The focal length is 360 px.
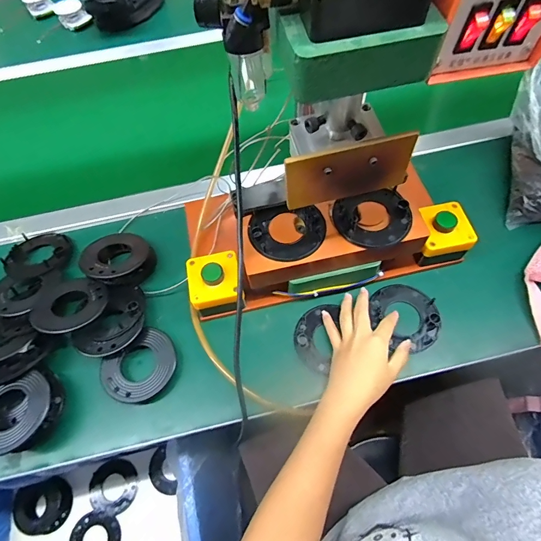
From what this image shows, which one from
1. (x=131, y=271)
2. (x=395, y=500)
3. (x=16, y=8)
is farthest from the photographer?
(x=16, y=8)

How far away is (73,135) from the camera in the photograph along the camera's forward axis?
1.073 meters

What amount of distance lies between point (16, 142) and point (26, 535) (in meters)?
0.976

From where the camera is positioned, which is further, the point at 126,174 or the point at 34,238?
the point at 126,174

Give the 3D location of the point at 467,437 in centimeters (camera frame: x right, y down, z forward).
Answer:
(31.0, 26.3, 56.4)

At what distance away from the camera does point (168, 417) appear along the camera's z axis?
17.88 inches

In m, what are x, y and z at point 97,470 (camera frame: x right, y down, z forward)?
(-0.348, 0.402, 0.720)

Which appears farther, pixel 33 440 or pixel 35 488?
pixel 35 488

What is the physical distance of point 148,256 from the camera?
1.766 ft

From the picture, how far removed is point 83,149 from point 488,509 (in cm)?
125.7

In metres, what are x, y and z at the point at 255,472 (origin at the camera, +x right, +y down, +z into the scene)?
(-0.025, 0.341, 0.604)

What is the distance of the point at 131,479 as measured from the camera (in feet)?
2.371

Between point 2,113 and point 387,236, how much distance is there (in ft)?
3.593

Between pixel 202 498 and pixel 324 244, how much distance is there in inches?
17.67

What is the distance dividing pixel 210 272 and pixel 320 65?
29.3cm

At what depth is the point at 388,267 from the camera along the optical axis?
1.687ft

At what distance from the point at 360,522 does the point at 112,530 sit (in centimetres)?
53.4

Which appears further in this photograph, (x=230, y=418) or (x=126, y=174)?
(x=126, y=174)

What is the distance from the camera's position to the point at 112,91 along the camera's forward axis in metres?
1.006

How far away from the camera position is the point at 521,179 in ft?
1.755

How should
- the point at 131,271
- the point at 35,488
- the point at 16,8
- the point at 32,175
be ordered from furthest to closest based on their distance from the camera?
the point at 32,175, the point at 16,8, the point at 35,488, the point at 131,271

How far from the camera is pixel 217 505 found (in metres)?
0.607

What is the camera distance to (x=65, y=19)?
0.859 metres
